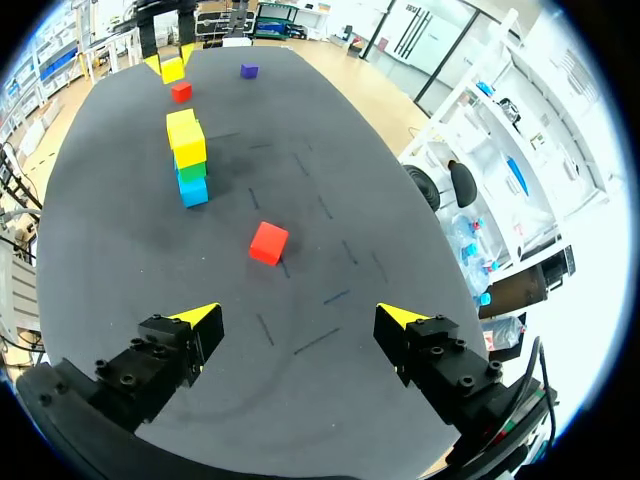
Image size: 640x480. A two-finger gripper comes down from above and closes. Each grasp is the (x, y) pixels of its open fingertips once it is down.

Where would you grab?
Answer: [[162, 157], [211, 143]]

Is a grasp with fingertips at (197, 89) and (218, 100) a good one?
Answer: No

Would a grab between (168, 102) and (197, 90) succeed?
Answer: Yes

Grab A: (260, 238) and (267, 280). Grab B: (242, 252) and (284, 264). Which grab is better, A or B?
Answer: B

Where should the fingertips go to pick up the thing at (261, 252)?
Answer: [[245, 237], [289, 256]]

